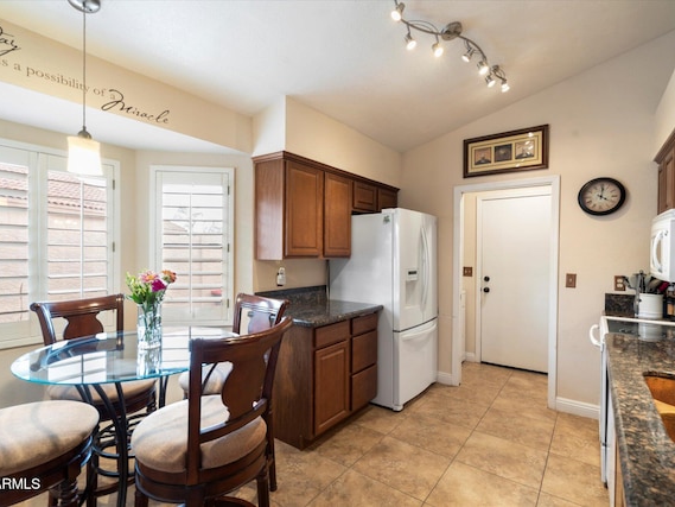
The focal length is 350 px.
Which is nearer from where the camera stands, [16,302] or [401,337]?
[16,302]

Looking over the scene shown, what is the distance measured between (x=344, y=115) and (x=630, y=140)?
7.66 feet

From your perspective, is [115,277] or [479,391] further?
[479,391]

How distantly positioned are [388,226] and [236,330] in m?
1.55

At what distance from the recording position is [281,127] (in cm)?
263

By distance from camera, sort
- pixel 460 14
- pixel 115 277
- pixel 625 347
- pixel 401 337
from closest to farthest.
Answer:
1. pixel 625 347
2. pixel 460 14
3. pixel 115 277
4. pixel 401 337

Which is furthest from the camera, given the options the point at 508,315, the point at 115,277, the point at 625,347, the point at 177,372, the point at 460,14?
the point at 508,315

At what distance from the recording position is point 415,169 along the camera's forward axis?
3.93 meters

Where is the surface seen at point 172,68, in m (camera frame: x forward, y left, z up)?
(2.14, 1.02, 1.14)

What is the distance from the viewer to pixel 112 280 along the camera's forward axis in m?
2.54

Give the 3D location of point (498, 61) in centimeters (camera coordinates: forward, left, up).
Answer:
(266, -123, 147)

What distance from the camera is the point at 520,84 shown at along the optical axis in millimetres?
3036

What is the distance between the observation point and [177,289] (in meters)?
2.69

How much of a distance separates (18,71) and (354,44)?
1.79m

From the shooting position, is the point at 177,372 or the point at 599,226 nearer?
the point at 177,372

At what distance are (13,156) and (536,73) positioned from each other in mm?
3800

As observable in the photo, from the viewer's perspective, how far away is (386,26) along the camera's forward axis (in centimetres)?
209

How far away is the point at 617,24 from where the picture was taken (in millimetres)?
2453

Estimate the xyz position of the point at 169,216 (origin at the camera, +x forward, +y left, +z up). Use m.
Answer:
(2.71, 1.32, 0.29)

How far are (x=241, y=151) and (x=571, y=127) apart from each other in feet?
9.34

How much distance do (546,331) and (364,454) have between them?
2.77 meters

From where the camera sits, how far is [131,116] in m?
2.10

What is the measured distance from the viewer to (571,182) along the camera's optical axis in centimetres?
307
